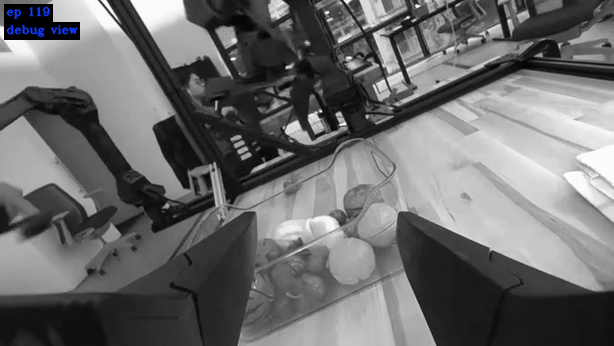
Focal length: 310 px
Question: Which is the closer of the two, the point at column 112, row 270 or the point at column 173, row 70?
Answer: point at column 173, row 70

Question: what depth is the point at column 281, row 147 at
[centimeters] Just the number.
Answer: 77

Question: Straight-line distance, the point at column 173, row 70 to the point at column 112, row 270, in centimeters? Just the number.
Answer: 373

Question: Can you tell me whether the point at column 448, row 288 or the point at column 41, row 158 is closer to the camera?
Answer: point at column 448, row 288

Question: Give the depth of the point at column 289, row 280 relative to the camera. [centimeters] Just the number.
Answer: 31

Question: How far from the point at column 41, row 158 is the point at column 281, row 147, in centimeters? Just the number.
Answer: 443

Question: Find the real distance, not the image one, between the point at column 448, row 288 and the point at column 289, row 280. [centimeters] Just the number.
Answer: 26

